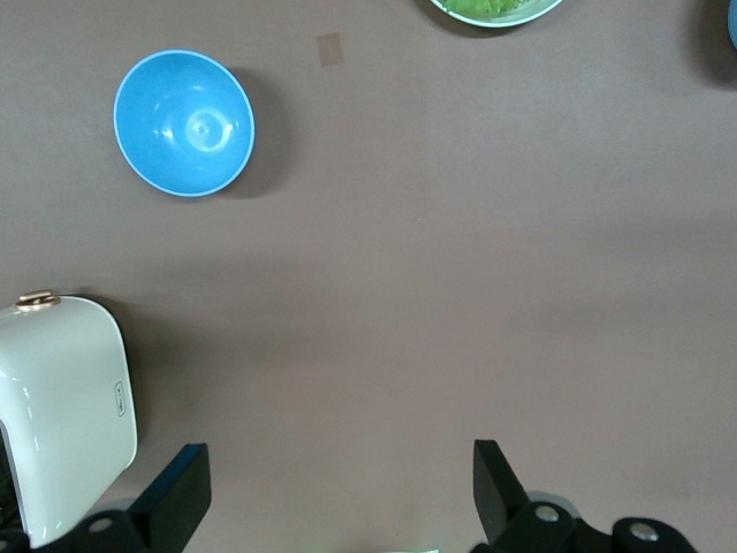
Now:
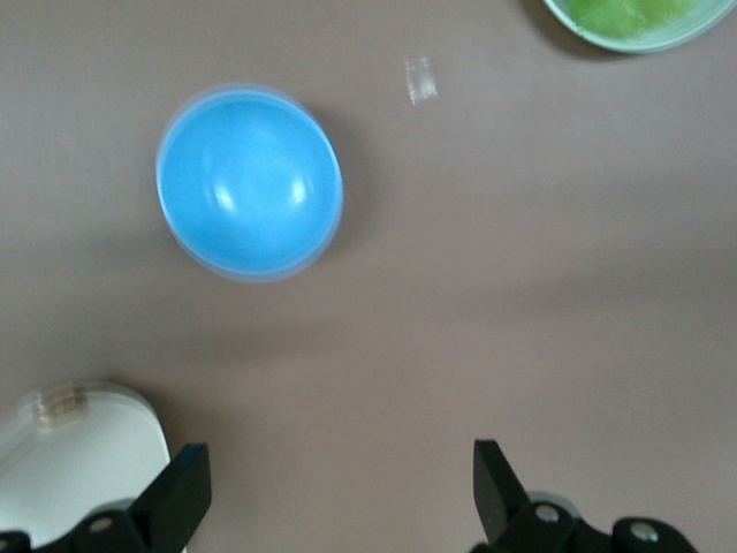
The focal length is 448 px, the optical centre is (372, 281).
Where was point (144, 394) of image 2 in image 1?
[109, 307]
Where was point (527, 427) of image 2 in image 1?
[426, 349]
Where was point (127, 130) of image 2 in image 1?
[98, 84]
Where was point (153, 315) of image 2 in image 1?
[116, 236]
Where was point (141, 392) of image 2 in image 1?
[106, 305]
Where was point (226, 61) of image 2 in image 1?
[175, 31]
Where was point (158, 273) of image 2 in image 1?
[120, 201]
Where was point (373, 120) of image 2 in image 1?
[291, 81]
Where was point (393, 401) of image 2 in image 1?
[311, 319]
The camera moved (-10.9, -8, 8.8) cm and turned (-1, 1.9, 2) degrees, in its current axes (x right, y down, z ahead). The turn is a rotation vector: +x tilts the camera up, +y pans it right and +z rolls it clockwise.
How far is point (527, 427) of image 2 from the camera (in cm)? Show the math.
Same point in image 1: (426, 349)
Lens distortion: small
Without the rotation = (426, 349) rotated by (1, -1.9, -2) degrees = (413, 339)
Disparity in x = 413 - 527 = -114 px
Pixels from centre = 413 - 372 = 41 px
Depth = (focal length · move right - pixels from centre · move ahead) / disparity = (448 · (-10.9) - 41 · 8.8) / (-114) = (-4883.2 - 360.8) / (-114) = -5244 / (-114) = 46.0 cm
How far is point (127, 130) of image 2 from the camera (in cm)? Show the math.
Same point in image 1: (98, 84)
Lens distortion: small
Without the rotation = (98, 84) rotated by (1, -1.9, -2) degrees = (68, 80)
Disparity in x = 68 - 127 = -59 px
Pixels from centre = 68 - 372 = -304 px
Depth = (focal length · move right - pixels from centre · move ahead) / disparity = (448 · (-10.9) - (-304) · 8.8) / (-59) = (-4883.2 - (-2675.2)) / (-59) = -2208 / (-59) = 37.4 cm
